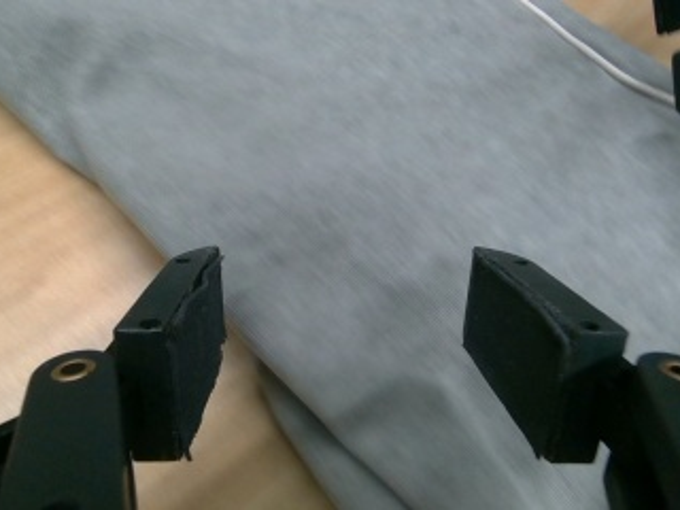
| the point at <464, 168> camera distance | 6 in |
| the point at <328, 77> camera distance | 7 in |
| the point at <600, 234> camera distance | 6 in |
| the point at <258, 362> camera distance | 5 in |
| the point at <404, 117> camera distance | 6 in |
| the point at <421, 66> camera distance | 7 in |
